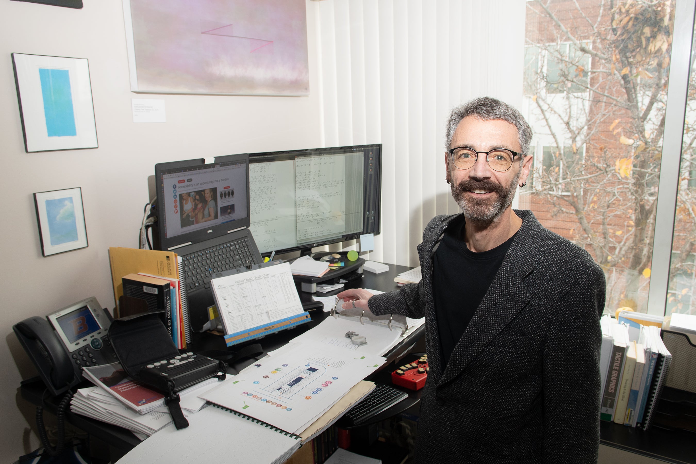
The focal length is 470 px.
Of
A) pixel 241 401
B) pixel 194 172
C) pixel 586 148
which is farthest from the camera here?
pixel 586 148

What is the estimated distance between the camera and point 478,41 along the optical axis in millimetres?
2092

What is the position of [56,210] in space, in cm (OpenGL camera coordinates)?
(-91, 7, -147)

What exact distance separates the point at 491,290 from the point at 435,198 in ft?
4.27

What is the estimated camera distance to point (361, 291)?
1.61 meters

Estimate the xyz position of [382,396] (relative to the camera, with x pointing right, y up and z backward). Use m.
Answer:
(0.11, -0.52, -1.48)

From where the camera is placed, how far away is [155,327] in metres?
1.30

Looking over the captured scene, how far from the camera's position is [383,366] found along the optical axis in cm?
131

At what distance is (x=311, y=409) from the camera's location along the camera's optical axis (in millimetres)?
1081

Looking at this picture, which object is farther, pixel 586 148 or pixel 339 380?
pixel 586 148

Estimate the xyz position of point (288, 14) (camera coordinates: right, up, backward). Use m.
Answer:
(-0.29, 1.05, -2.27)

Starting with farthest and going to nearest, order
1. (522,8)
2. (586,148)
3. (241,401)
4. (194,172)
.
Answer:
(586,148)
(522,8)
(194,172)
(241,401)

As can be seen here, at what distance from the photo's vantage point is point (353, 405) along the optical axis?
1.12 metres

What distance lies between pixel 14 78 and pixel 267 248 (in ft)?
3.39

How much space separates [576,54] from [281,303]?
1932 millimetres

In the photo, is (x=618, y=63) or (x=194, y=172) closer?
(x=194, y=172)

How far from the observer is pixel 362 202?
2.28m

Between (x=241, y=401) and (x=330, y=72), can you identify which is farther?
(x=330, y=72)

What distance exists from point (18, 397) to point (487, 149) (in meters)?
1.53

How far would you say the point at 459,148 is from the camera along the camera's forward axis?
1102 mm

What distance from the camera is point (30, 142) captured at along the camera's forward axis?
1.39m

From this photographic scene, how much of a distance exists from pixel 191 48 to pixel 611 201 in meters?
2.07

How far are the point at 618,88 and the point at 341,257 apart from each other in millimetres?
1531
